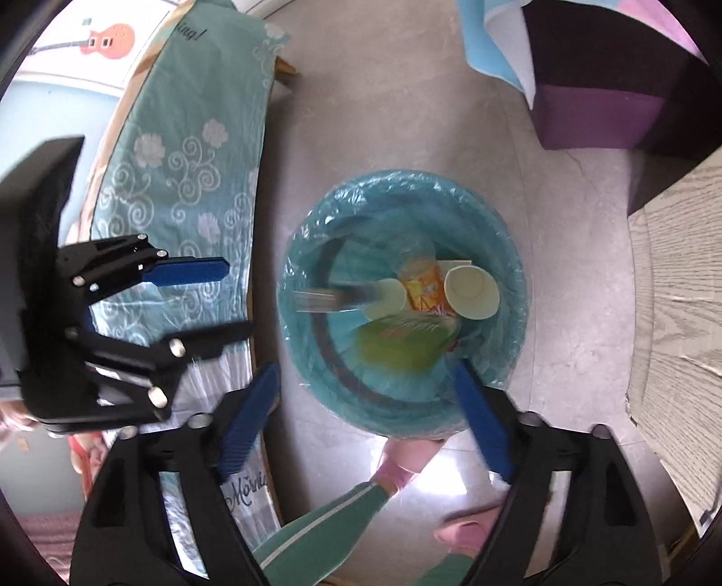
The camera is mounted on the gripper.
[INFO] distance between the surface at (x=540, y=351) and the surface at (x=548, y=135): 36.0 cm.
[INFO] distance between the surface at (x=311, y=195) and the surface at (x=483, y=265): 44.0 cm.
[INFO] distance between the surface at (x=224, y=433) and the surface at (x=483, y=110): 60.4 cm.
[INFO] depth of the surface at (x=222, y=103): 44.3 cm.
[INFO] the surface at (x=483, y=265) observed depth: 33.6 cm.
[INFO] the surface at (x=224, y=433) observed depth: 7.0 cm.
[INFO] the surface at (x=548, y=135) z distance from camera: 31.8 cm.
